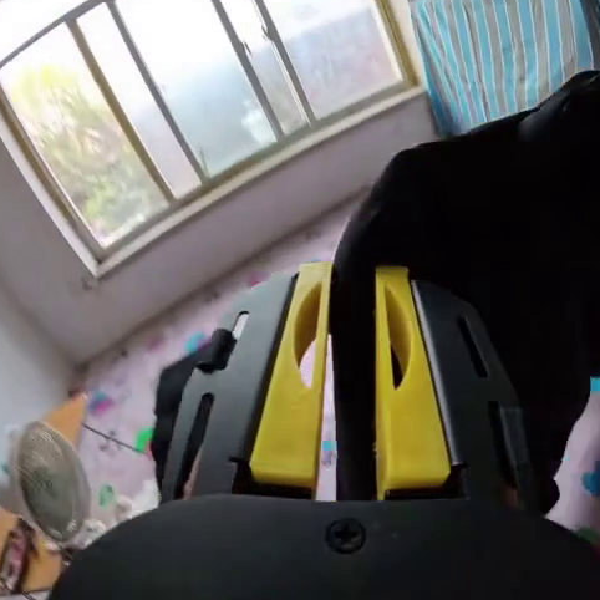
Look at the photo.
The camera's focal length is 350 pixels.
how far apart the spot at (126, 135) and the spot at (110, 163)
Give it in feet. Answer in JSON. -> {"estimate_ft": 0.7}
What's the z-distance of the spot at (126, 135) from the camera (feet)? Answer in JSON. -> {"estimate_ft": 6.2}
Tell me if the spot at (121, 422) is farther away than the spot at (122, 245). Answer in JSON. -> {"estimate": false}
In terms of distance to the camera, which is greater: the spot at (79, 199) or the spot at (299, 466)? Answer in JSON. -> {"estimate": "spot at (79, 199)"}
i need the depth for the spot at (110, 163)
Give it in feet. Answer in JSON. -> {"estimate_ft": 6.4}
